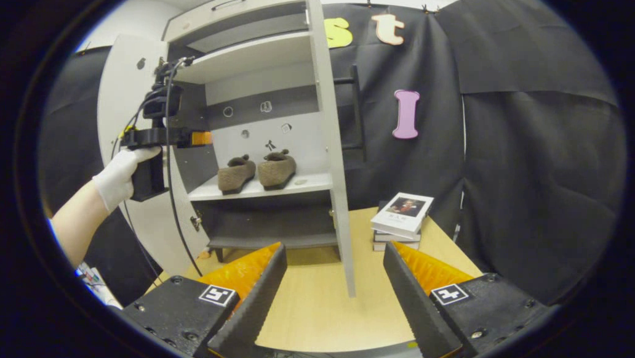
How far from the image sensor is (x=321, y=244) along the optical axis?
54.2 centimetres

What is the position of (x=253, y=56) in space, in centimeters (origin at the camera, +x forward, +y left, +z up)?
(46.6, 20.6, 42.0)

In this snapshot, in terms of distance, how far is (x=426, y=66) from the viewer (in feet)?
2.577

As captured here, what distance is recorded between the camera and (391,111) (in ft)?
2.954

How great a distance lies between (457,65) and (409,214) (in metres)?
0.992

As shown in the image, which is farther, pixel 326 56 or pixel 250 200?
pixel 250 200

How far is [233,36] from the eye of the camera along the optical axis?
0.481m

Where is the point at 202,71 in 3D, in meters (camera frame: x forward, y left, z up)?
(0.469, 0.396, 0.391)

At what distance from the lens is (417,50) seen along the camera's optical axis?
76.0 cm

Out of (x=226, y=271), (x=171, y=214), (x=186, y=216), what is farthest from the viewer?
(x=186, y=216)

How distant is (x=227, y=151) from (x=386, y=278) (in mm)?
793

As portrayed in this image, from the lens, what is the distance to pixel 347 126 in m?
0.938

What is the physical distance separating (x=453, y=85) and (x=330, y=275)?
1.192 metres

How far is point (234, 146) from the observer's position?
2.468 feet

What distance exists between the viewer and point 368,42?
2.566ft

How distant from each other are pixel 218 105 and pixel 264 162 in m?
0.450

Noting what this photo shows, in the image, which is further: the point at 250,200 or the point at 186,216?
the point at 250,200

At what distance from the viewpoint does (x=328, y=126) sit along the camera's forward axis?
0.215 metres

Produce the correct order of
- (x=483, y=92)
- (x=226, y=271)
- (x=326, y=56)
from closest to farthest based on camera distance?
(x=226, y=271) < (x=326, y=56) < (x=483, y=92)

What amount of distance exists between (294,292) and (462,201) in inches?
44.15

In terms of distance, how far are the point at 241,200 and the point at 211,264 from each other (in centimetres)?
34.0

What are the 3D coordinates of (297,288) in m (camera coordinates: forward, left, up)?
(0.505, 0.067, -0.374)

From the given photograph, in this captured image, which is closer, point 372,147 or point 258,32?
point 258,32
